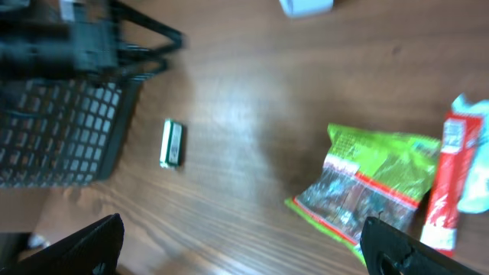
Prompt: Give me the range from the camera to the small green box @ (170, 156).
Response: 50.3 centimetres

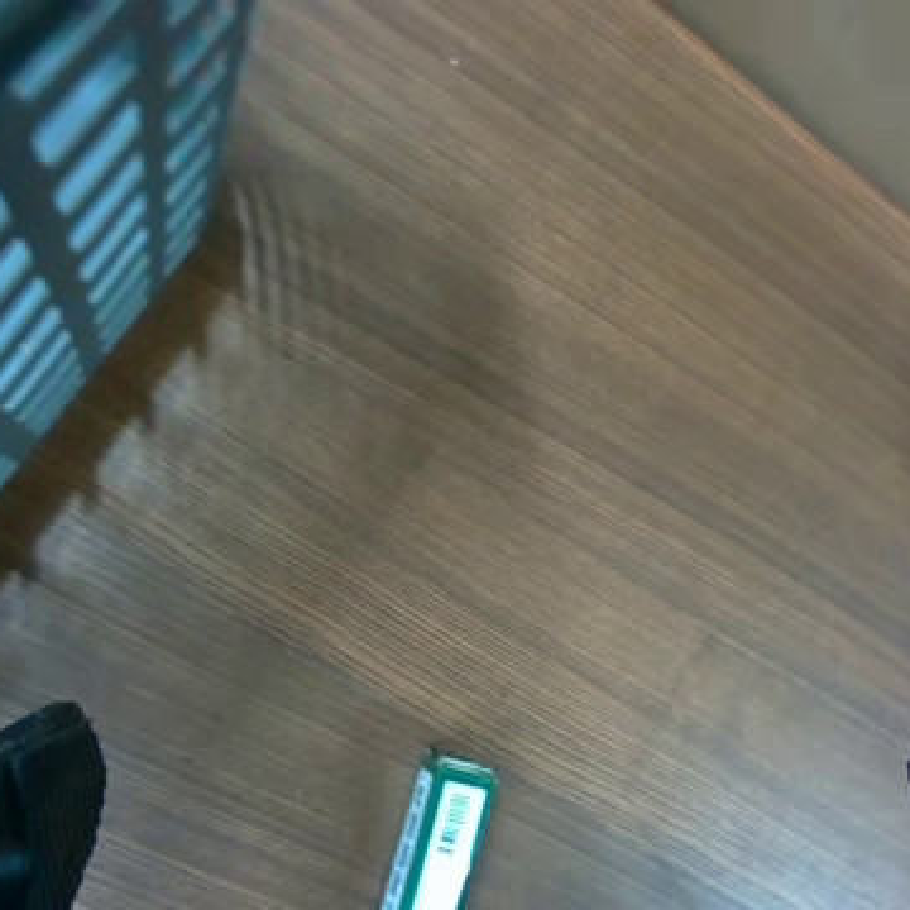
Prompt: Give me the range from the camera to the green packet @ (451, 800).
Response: 32.1 centimetres

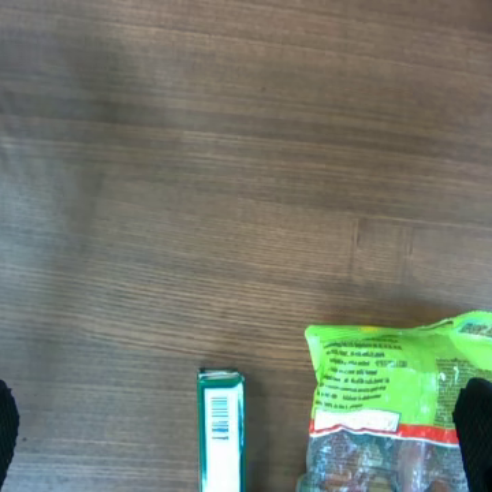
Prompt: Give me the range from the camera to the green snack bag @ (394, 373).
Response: 24.1 centimetres

